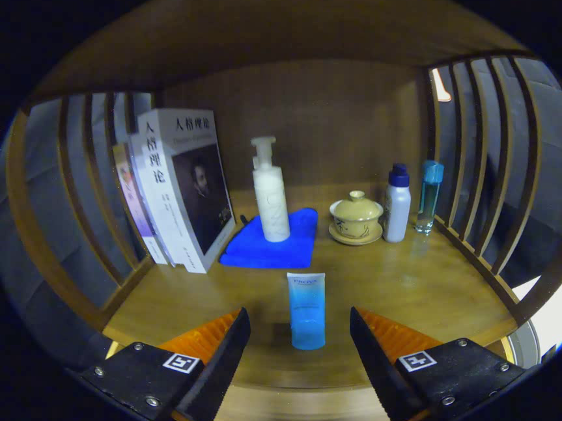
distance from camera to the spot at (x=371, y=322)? ~11 cm
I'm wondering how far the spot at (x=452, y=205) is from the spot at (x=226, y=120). ~42 cm
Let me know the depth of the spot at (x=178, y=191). ~24 cm
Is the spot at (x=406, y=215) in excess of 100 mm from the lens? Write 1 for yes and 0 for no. 1
